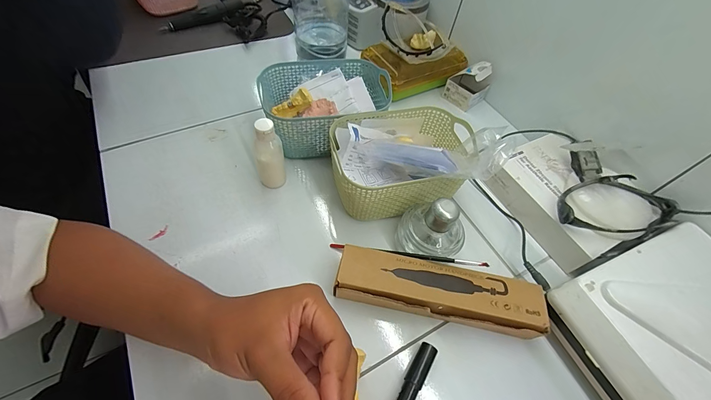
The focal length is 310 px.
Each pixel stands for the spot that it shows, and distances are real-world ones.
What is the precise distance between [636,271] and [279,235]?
381 mm

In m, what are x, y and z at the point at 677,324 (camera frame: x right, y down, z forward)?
(0.291, 0.112, 0.278)

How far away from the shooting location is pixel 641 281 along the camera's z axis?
0.301 m

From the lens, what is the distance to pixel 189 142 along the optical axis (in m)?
0.448

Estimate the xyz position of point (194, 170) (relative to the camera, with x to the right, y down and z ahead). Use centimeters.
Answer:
(-22.4, -4.1, 42.6)

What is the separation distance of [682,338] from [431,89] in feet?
1.485

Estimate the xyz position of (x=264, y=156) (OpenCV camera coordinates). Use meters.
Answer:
(-0.108, -0.051, 0.364)

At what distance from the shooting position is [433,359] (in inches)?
11.89

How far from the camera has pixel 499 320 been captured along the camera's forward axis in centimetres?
30.1

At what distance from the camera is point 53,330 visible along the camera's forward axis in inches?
28.04

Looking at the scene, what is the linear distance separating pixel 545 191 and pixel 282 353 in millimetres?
364

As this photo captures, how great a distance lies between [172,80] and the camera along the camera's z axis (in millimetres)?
589

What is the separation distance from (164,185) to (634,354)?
54.1 centimetres

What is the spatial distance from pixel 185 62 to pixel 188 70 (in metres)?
0.016

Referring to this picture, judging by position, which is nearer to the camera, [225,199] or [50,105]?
[225,199]

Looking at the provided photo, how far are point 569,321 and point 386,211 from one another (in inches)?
8.40

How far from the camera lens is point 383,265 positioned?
1.058 feet

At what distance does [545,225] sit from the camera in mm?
387

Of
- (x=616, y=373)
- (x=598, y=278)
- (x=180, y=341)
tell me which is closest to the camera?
(x=180, y=341)

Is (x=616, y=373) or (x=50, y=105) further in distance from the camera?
(x=50, y=105)

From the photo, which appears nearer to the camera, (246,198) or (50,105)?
(246,198)

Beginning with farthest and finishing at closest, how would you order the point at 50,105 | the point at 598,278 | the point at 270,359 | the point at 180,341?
the point at 50,105, the point at 598,278, the point at 180,341, the point at 270,359

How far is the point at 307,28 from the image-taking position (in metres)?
0.511
